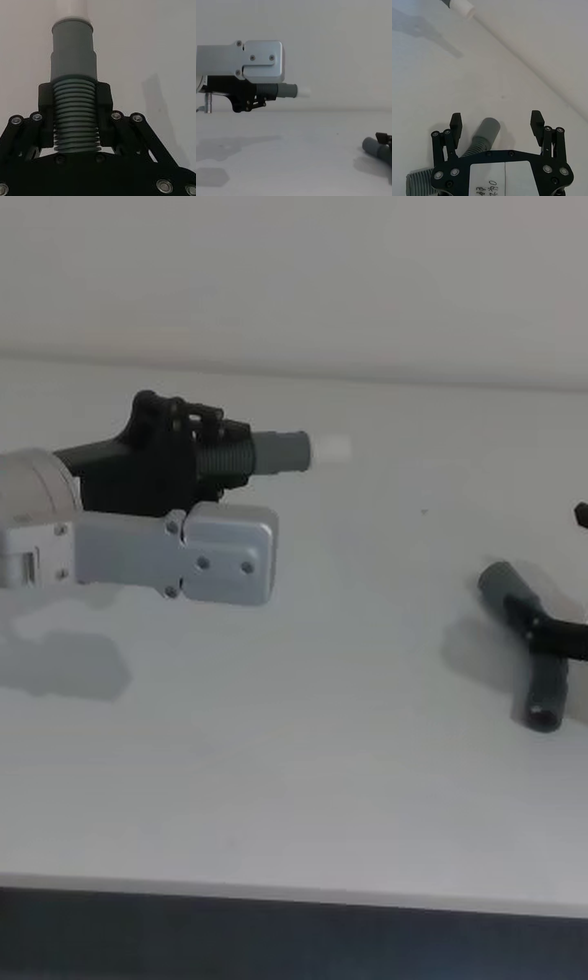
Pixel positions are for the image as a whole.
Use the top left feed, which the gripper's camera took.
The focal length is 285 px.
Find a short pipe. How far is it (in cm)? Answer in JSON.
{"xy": [72, 48], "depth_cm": 16.1}
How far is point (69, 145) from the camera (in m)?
0.14
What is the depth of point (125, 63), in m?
0.29
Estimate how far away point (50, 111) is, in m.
0.15
